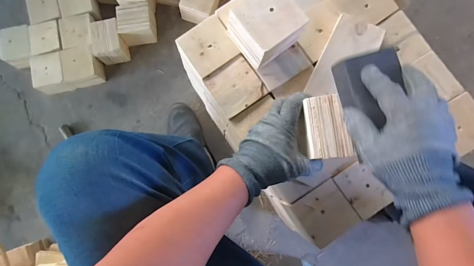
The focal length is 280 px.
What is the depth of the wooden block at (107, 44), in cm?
80.3
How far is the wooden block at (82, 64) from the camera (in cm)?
81.8
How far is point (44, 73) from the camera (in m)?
0.777
